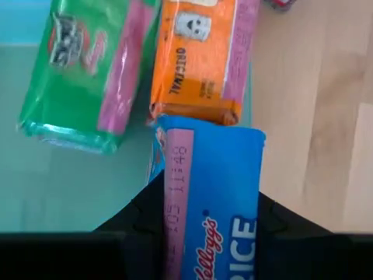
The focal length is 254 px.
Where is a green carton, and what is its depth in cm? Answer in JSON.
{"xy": [84, 70], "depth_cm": 9.3}
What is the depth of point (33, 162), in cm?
21.0
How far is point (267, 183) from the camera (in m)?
0.24
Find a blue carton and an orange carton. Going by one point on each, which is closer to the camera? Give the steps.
Blue carton: pixel (213, 193), depth ≈ 6.8 cm
Orange carton: pixel (197, 54), depth ≈ 9.2 cm
Depths: 6.8 < 9.2
Closer: blue carton
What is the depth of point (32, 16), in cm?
18.9
